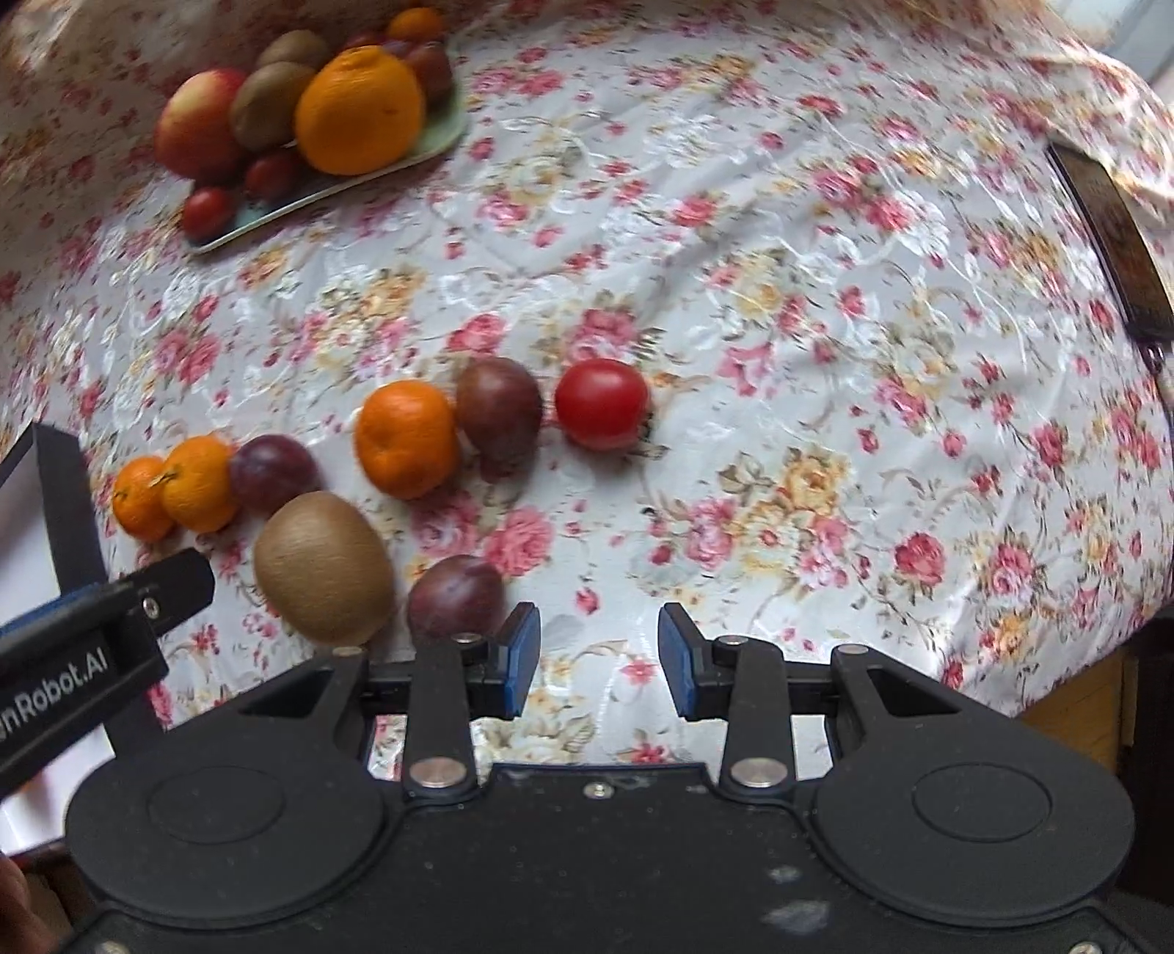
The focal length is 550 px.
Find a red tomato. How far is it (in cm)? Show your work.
Location: (601, 395)
Edges: (557, 386), (643, 420)
Size in the image = √((643 − 557)² + (420 − 386)²) = 92 px
Actual size ≈ 3.2 cm
Depth = focal length × actual size / size in the image = 550 × 3.2 / 92 = 19.1 cm
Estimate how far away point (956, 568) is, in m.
0.20
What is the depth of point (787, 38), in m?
0.26
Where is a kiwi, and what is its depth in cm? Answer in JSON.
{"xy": [320, 561], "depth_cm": 16.2}
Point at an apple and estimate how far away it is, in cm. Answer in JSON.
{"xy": [197, 144], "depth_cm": 19.4}
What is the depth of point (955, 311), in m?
0.22
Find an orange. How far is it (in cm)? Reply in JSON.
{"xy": [360, 114], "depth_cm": 18.9}
